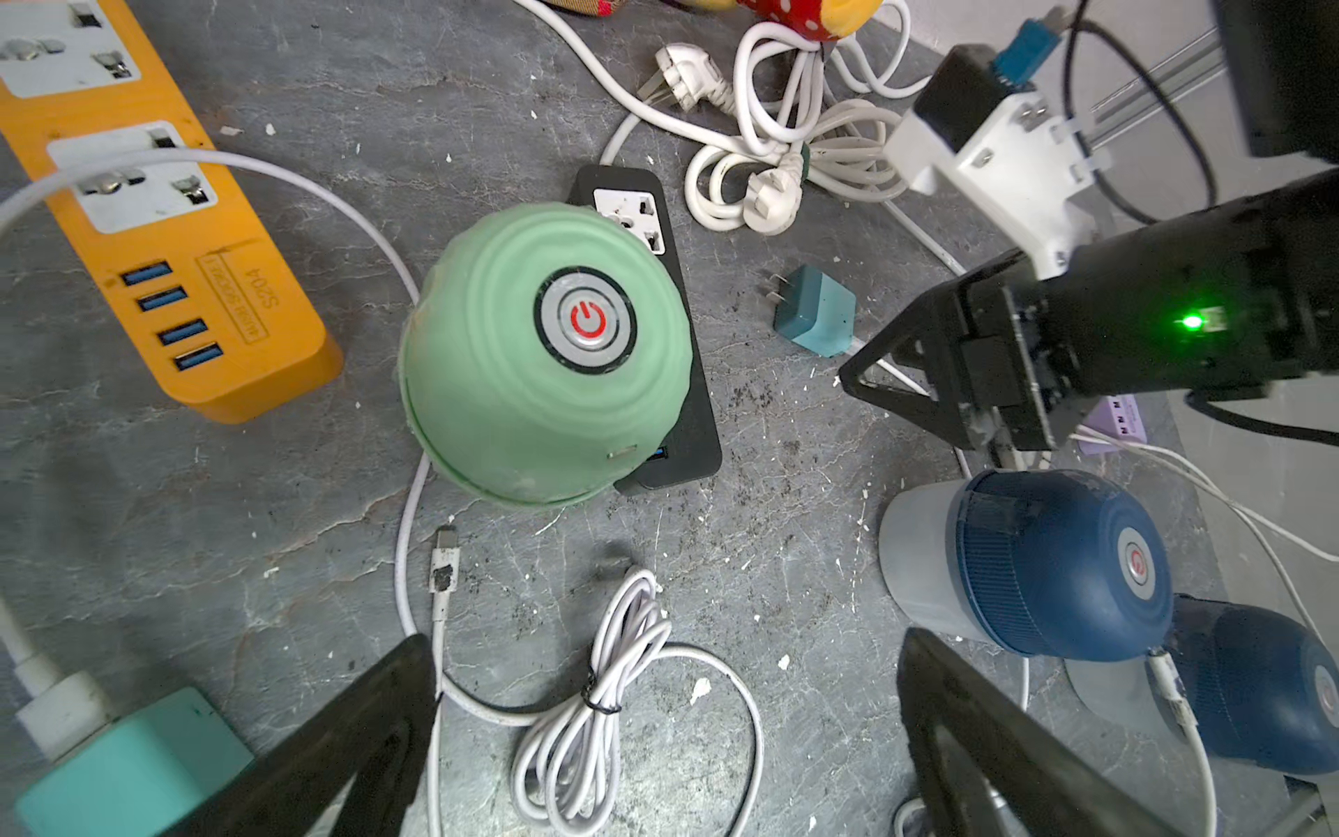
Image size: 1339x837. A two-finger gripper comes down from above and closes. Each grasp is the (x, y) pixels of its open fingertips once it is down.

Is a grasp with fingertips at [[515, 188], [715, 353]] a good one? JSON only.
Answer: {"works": false, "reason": "slips"}

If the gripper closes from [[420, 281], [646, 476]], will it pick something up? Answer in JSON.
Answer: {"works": true}

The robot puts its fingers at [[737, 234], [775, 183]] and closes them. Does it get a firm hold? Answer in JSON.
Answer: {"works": false, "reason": "blocked"}

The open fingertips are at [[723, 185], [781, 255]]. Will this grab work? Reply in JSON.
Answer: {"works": true}

